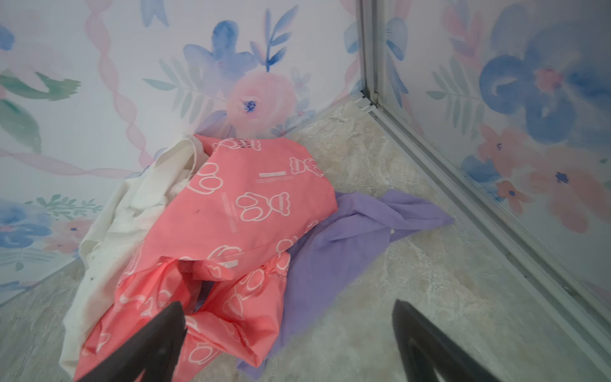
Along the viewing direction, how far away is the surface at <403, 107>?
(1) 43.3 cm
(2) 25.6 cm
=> 1
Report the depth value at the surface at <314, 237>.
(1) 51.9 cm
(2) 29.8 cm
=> 2
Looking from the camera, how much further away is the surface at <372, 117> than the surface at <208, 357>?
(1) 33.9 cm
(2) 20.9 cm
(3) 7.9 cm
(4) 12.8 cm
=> 2
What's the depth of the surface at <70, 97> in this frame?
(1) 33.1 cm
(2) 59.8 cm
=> 1
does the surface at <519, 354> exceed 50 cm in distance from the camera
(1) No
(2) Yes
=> 1
